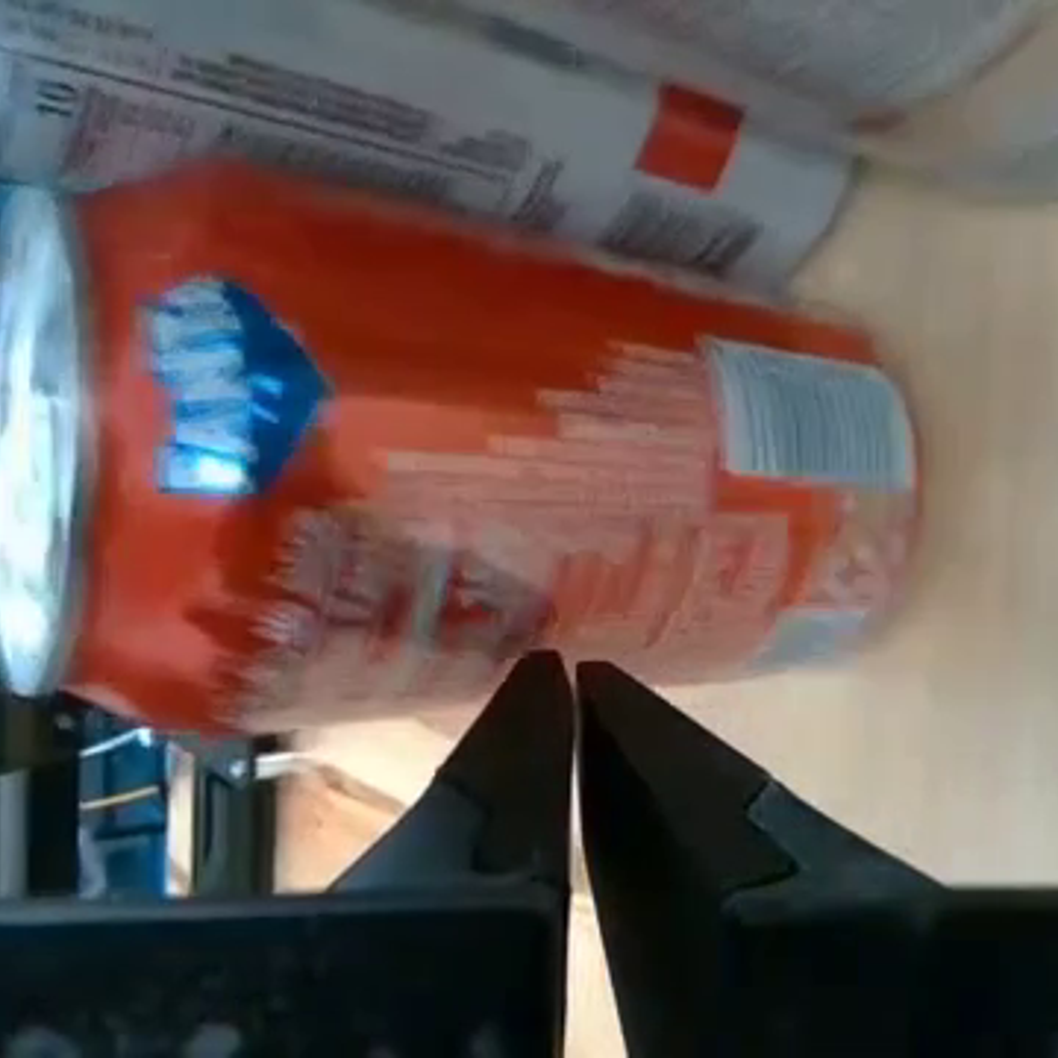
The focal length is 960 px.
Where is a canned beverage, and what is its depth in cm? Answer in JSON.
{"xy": [395, 445], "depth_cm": 10.4}
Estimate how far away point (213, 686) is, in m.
0.105
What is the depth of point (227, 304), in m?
0.098
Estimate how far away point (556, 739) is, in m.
0.081
